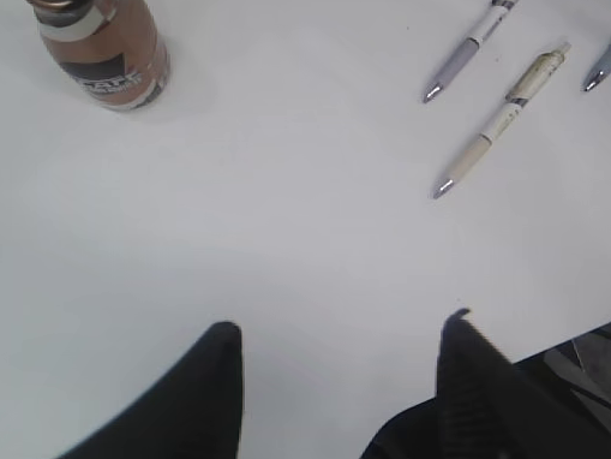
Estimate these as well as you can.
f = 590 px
> How far sideways must you move the gripper to be aligned with the pen near (547, 64)?
right by 149 millimetres
> How much should the hand move up or down, in its own frame, to line up with the pen near (547, 64)?
up by 17 millimetres
> Along the approach axis only, how far from the fingertips to the pen near (547, 64)?
around 327 millimetres
